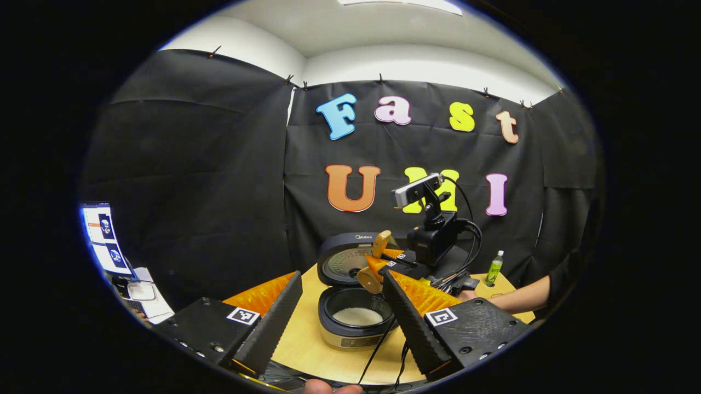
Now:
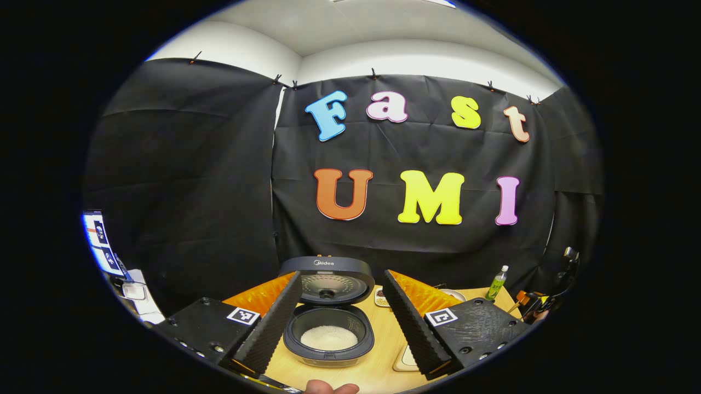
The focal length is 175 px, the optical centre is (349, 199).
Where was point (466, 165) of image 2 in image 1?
[461, 163]
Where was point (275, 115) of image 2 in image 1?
[286, 113]
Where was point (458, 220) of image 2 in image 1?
[454, 211]
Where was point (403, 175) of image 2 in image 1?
[407, 171]
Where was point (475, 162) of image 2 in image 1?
[469, 161]
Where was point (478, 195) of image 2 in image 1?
[471, 189]
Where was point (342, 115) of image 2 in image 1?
[351, 116]
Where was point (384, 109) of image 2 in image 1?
[390, 112]
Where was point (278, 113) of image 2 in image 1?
[289, 112]
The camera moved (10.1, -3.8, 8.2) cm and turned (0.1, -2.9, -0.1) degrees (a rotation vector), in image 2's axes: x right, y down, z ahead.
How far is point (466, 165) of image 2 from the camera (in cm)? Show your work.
Same point in image 1: (461, 163)
Lens distortion: too large to triangulate
Depth by eye ≈ 72.6 cm
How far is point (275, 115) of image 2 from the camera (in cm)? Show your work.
Same point in image 1: (286, 113)
Lens distortion: too large to triangulate
Depth by eye ≈ 89.7 cm
